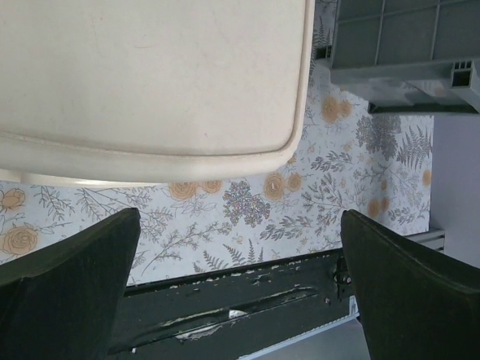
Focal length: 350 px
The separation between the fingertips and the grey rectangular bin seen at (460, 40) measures 33.5 centimetres.
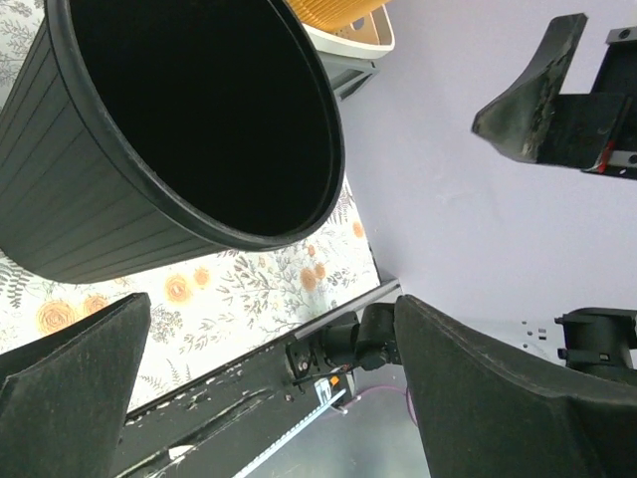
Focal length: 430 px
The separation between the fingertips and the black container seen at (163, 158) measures 38.1 centimetres.
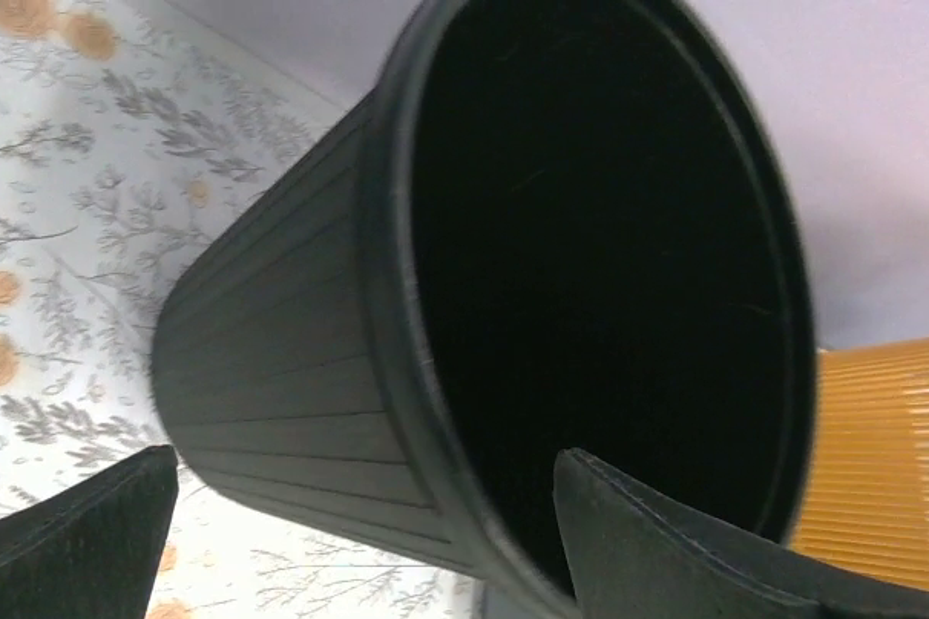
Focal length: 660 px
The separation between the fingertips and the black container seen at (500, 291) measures 22.7 centimetres.
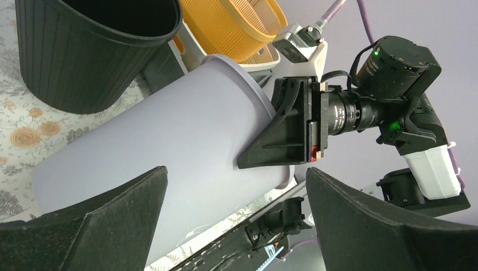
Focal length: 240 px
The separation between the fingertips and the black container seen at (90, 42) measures 31.7 centimetres.
